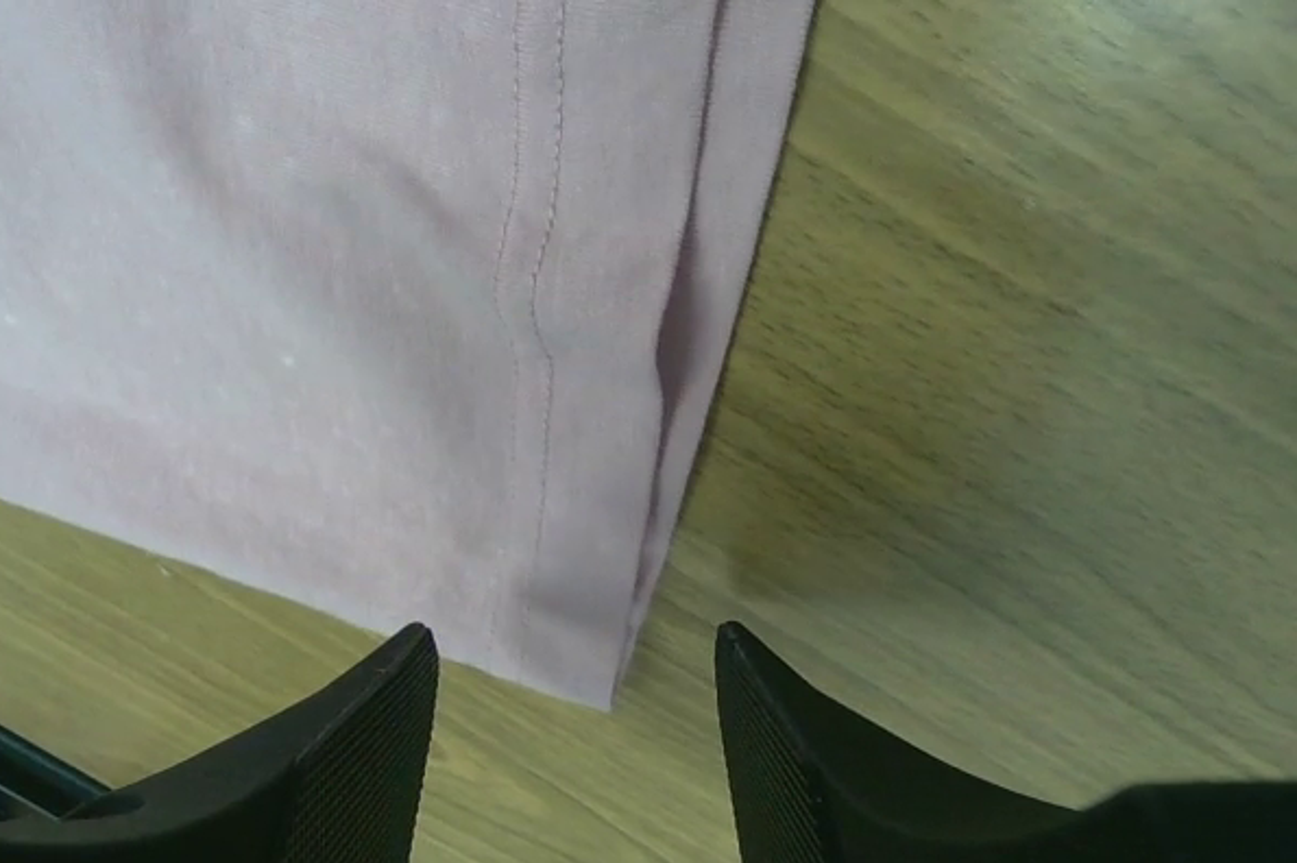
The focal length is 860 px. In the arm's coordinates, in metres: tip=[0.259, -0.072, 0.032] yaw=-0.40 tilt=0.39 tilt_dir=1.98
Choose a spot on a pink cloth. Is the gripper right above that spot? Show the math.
Pink cloth: at (291, 293)
Where the gripper would land: (599, 580)
Gap right in the image ≈ -0.055 m
Gap up in the image ≈ 0.051 m
Image right, in the arm's axes = (cos(yaw), sin(yaw)) = (cos(-0.40), sin(-0.40)) = (0.921, -0.389)
Image up, in the arm's axes = (-sin(yaw), cos(yaw)) = (0.389, 0.921)
Move = gap right × image right + gap up × image up = -0.055 × (0.921, -0.389) + 0.051 × (0.389, 0.921) = (-0.031, 0.068) m
New position = tip + move = (0.259, -0.072) + (-0.031, 0.068) = (0.228, -0.004) m
Length of the move = √((-0.031)² + 0.068²) = 0.075 m
Lined up (within 0.02 m)? 0.075 ≥ 0.02, so no
